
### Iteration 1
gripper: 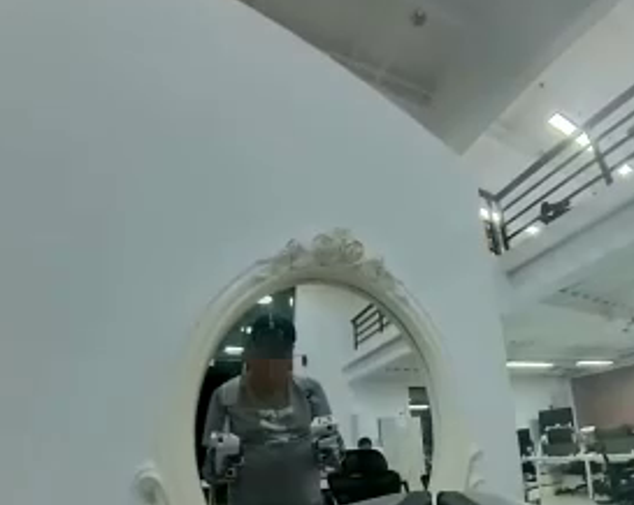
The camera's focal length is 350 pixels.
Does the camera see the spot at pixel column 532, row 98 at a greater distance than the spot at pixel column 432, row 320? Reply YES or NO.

YES


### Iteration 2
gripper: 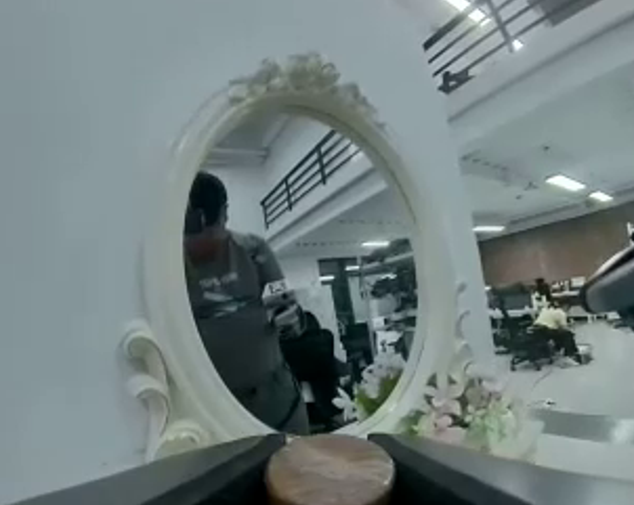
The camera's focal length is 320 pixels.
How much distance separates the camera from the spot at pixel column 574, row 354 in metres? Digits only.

3.56

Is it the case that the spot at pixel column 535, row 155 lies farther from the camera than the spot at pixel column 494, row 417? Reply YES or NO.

YES

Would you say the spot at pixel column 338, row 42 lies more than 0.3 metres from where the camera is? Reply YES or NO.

YES

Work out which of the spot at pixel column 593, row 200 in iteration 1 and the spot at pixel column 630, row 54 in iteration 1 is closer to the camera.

spot at pixel column 593, row 200 in iteration 1

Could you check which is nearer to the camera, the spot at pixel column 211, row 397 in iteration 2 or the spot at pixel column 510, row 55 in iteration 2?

spot at pixel column 211, row 397 in iteration 2

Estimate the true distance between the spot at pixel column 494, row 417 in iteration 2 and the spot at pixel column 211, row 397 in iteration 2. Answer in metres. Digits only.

0.42

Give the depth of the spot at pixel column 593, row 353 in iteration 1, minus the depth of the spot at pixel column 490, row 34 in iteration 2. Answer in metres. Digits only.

1.45

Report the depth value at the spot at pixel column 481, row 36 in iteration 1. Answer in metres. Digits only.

3.91

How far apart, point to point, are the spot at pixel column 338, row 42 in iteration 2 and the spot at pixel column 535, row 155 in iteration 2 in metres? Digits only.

4.13

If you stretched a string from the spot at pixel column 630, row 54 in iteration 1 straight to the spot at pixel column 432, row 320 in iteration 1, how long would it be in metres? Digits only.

4.98

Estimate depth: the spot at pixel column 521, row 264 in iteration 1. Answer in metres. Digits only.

3.00

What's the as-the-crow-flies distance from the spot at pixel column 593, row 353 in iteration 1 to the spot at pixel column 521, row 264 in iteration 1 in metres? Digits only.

2.67

